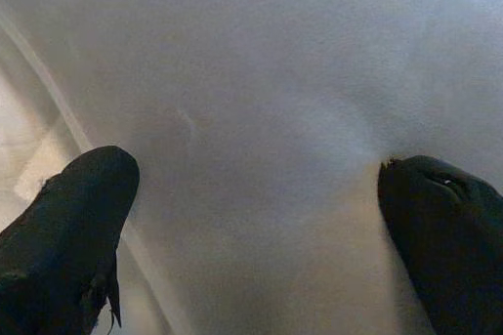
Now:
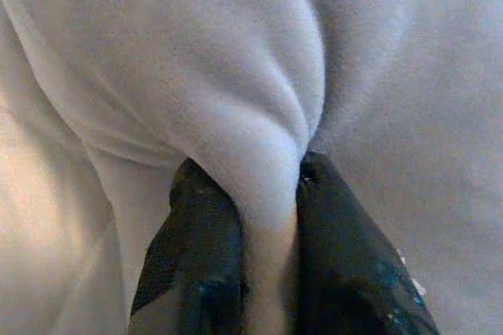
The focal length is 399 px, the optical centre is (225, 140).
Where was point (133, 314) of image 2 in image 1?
on the gripper
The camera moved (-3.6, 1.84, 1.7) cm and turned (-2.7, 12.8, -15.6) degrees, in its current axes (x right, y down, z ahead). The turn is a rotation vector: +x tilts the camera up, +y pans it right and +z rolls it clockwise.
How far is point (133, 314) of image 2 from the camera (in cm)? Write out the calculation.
Match in image 1: it moves with the camera, so can't triangulate
Depth ≈ 5.8 cm
